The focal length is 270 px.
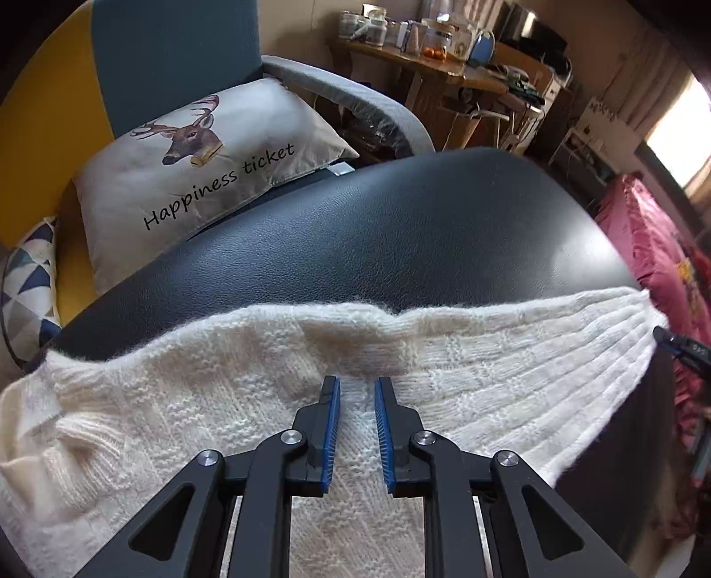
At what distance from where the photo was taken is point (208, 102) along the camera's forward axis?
1.145 feet

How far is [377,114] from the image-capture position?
0.34 meters

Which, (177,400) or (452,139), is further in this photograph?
(452,139)

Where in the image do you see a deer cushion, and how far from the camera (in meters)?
(199,178), 0.341 meters

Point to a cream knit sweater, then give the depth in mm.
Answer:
(199, 401), 111 mm

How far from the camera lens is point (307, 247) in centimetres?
17.2

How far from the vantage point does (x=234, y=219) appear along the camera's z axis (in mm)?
180

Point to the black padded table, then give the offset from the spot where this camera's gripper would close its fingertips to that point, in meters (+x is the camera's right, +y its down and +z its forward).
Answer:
(399, 231), offset (0.033, -0.094, 0.060)

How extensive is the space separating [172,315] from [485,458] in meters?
0.17

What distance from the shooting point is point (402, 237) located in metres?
0.19

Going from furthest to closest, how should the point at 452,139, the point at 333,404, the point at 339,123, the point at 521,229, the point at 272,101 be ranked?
the point at 339,123
the point at 452,139
the point at 272,101
the point at 521,229
the point at 333,404

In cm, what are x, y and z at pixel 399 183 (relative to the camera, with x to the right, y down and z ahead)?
(4.0, -11.4, 22.1)

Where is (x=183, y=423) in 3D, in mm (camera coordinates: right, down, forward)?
(-81, 53, 104)

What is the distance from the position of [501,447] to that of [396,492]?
94 mm

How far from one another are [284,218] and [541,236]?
0.820 feet

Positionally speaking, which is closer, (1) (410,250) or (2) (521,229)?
(1) (410,250)

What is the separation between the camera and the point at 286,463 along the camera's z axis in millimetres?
68

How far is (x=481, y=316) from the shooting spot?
15.9 cm

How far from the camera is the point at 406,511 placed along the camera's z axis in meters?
0.10

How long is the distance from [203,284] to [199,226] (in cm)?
30.1
